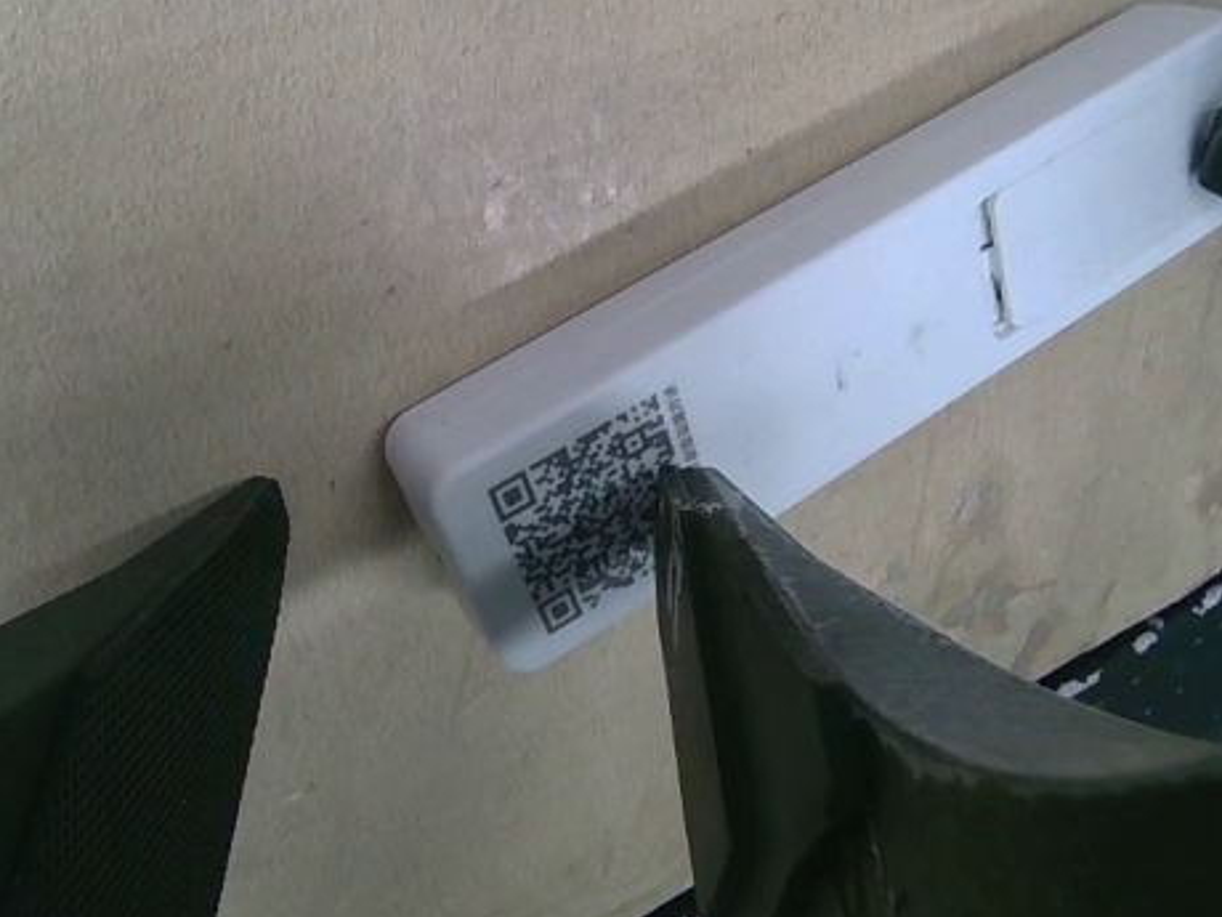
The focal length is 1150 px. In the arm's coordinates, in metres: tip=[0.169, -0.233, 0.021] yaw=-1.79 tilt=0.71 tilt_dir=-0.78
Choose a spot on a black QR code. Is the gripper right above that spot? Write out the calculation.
Black QR code: pixel (569, 503)
Going straight down, the gripper lands at: (481, 487)
Gap right in the picture ≈ 0.008 m
Gap up in the picture ≈ 0.000 m
Picture right, in the arm's axes = (cos(yaw), sin(yaw)) = (cos(-1.79), sin(-1.79)) = (-0.217, -0.976)
Picture up, in the arm's axes = (-sin(yaw), cos(yaw)) = (0.976, -0.217)
Move = gap right × picture right + gap up × picture up = 0.008 × (-0.217, -0.976) + 0.000 × (0.976, -0.217) = (-0.002, -0.008) m
Goal = tip + move = (0.169, -0.233) + (-0.002, -0.008) = (0.167, -0.241) m
Length of the move = √((-0.002)² + (-0.008)²) = 0.008 m
Lined up (within 0.02 m)? 0.008 < 0.02, so yes
